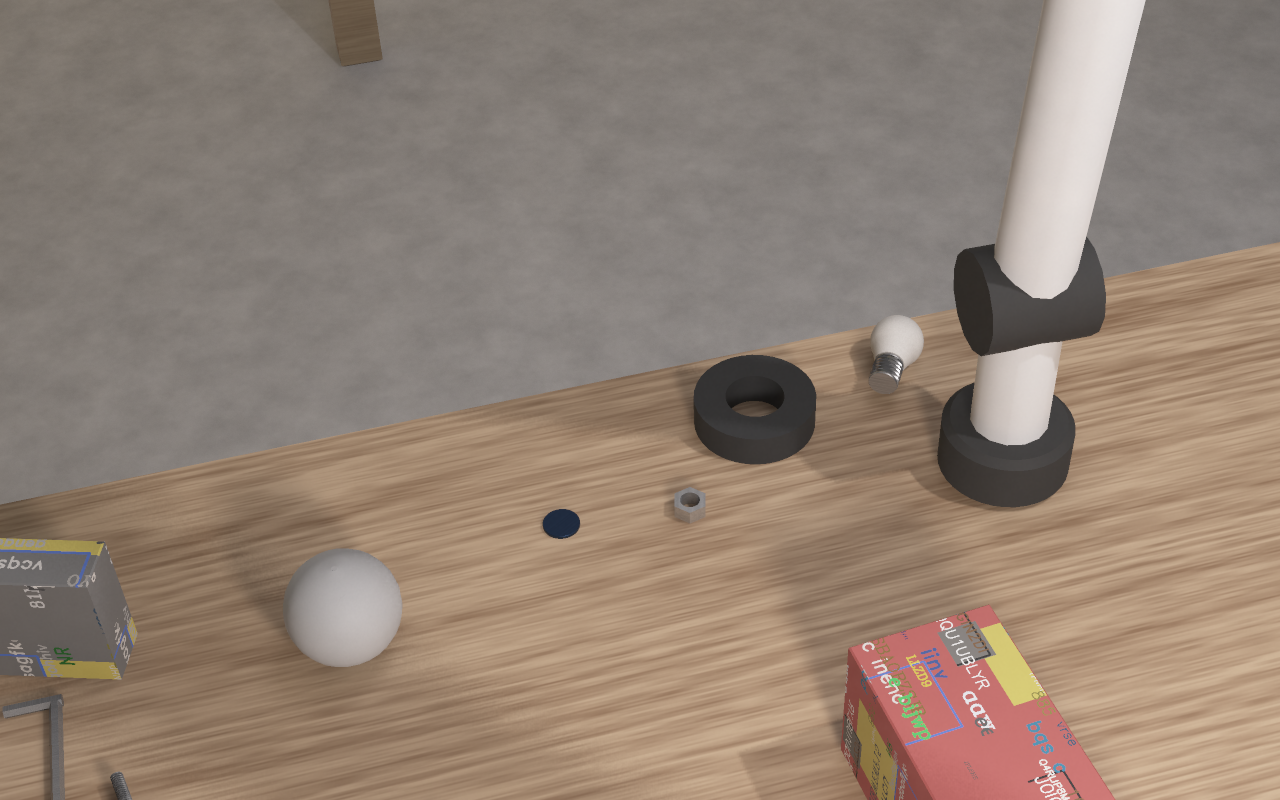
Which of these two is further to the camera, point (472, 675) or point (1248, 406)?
point (1248, 406)

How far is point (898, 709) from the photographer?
2.472 feet

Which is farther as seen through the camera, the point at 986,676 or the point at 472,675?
the point at 472,675

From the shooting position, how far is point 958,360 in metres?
1.019

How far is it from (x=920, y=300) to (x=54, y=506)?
124.4cm

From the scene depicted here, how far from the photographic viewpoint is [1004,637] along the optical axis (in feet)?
2.556

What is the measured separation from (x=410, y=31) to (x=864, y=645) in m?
1.835

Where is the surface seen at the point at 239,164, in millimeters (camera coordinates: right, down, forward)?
(-501, -294, 2251)

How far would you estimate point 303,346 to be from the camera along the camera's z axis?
2.000 m

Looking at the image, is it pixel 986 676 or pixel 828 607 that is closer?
pixel 986 676

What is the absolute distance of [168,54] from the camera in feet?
8.001

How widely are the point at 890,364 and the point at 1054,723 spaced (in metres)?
0.287

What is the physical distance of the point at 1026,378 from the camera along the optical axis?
888 millimetres

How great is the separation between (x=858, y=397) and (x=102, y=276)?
1338 mm

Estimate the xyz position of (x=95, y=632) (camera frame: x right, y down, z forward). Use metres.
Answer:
(-0.257, 0.110, 0.849)

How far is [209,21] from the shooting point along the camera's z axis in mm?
2496

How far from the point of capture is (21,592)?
2.729ft
